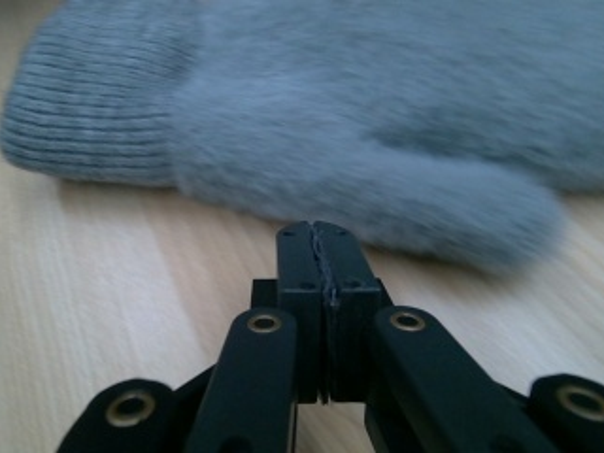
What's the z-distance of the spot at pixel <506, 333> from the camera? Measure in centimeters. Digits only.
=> 11.6
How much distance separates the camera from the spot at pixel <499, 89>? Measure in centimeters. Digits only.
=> 12.3
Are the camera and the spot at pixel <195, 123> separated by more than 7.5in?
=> No.
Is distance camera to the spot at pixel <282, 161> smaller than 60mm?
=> No.
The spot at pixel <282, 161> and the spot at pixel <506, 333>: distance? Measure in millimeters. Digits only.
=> 79
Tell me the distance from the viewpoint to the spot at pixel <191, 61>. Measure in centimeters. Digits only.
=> 13.8
